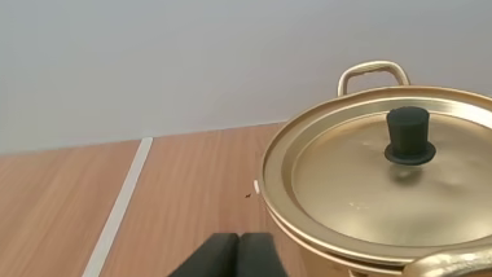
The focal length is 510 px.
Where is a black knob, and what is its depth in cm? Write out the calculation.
Location: (408, 132)
Endpoints: (410, 106), (410, 165)
Apparent size = 165 − 106 = 59 px
Real size ≈ 3.2 cm
Distance = focal length × real size ÷ apparent size = 510 × 3.2 ÷ 59 = 27.7 cm
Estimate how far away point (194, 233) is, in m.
0.365
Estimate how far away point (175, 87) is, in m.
0.478
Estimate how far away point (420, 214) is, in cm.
24.3
